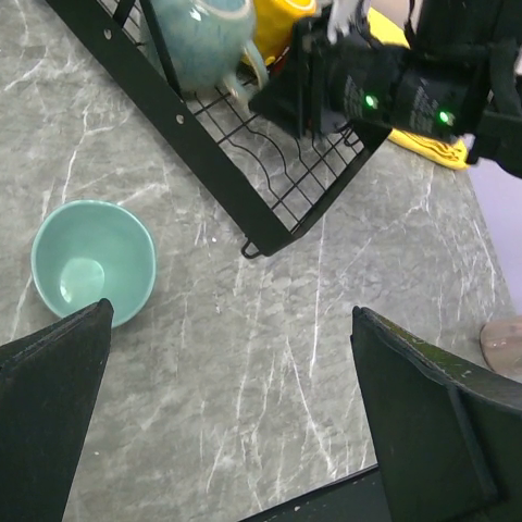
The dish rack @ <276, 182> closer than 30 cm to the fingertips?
nope
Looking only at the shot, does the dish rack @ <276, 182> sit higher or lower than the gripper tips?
higher
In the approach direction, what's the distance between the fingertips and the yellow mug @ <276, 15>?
408 mm
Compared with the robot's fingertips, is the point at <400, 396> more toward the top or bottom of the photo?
bottom
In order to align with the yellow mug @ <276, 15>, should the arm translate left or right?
right
